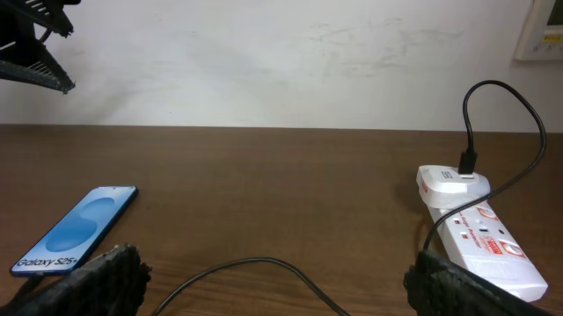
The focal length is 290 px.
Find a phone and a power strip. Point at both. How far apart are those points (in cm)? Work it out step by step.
Phone: pixel (63, 249), depth ≈ 32.6 cm
Power strip: pixel (484, 249), depth ≈ 27.8 cm
Difference in the image plane ≈ 45.1 cm
Depth difference = 32.6 - 27.8 = 4.8 cm
Total distance = √(difference in the image plane² + depth difference²) = √(45.1² + 4.8²) = 45.4 cm
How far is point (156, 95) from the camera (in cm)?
63.9
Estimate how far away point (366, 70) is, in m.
0.551
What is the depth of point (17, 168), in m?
0.523
